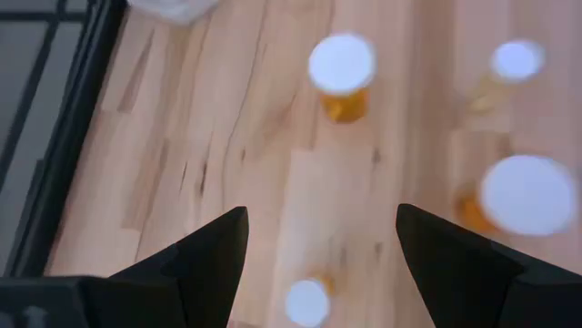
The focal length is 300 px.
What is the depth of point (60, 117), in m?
0.312
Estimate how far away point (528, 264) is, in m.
0.061
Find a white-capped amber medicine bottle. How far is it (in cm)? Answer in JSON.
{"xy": [342, 58], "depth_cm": 20.7}
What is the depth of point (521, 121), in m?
0.235
